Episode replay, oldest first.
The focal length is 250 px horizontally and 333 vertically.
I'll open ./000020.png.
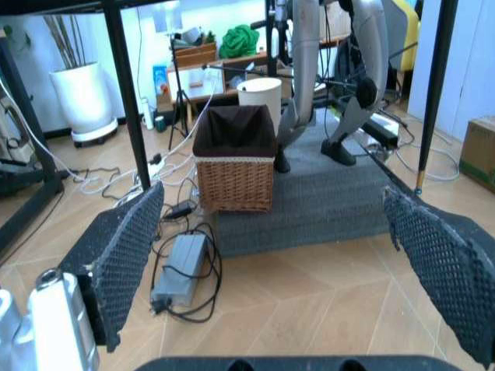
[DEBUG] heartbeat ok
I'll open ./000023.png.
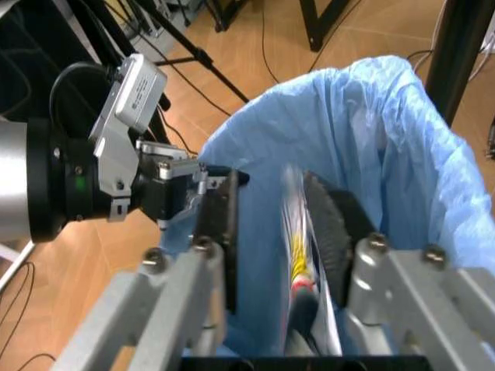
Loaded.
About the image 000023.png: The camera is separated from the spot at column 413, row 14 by 1.17 m.
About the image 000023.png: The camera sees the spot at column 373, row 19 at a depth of 1.28 m.
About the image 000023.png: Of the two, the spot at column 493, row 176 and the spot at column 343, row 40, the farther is the spot at column 343, row 40.
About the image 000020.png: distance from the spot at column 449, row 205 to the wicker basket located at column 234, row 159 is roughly 0.95 m
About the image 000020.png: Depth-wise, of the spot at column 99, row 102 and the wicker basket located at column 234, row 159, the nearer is the wicker basket located at column 234, row 159.
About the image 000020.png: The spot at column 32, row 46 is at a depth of 2.26 m.
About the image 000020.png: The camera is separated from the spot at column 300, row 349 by 0.73 m.
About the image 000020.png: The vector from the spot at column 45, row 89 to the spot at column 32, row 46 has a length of 0.28 m.
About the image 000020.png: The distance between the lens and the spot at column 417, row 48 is 1.74 m.
